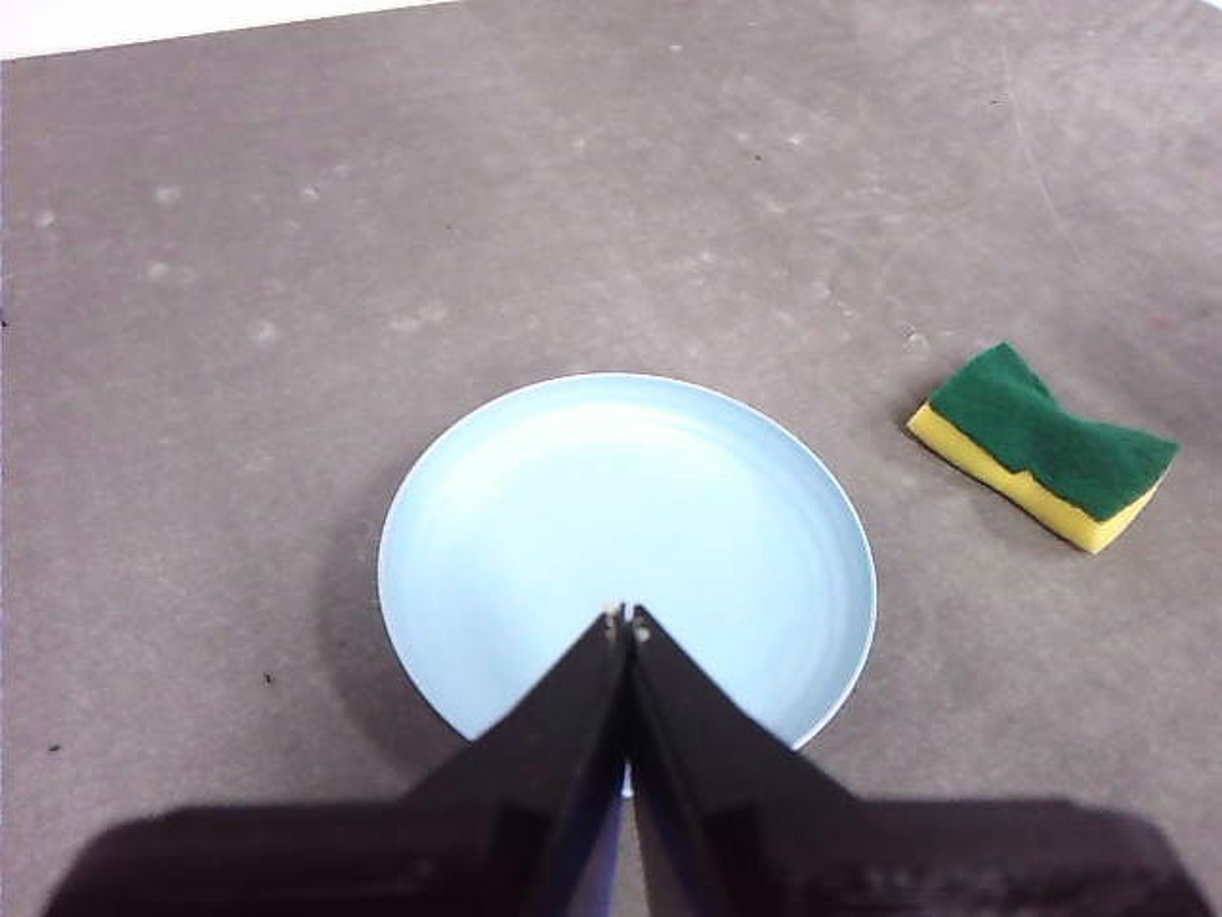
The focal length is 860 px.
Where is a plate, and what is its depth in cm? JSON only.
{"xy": [579, 495], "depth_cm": 40.0}
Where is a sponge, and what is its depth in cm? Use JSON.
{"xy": [1083, 476], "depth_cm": 40.7}
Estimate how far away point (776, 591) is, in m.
0.374
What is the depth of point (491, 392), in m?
0.447
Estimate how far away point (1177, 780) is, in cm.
34.6
